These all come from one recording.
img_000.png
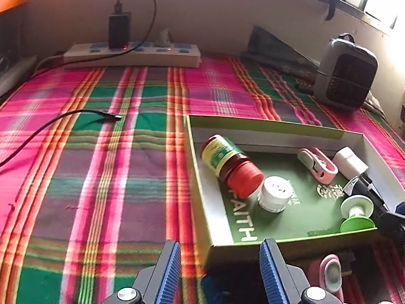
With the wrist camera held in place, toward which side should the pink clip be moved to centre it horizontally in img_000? left
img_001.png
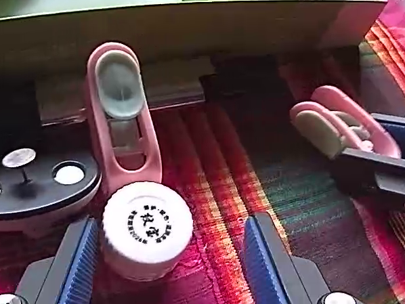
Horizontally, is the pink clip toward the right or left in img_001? left
